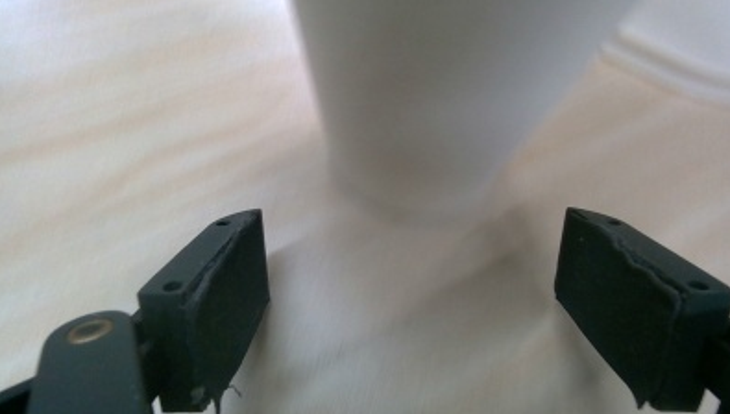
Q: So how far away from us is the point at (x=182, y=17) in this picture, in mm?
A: 163 millimetres
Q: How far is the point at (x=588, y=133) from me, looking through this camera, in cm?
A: 14.1 centimetres
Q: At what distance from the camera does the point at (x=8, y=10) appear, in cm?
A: 16.1 centimetres
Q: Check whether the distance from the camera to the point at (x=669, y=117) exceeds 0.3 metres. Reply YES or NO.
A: NO
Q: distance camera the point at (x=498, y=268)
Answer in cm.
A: 11.5 centimetres
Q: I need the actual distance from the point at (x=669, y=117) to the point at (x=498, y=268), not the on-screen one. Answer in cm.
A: 9.5 centimetres
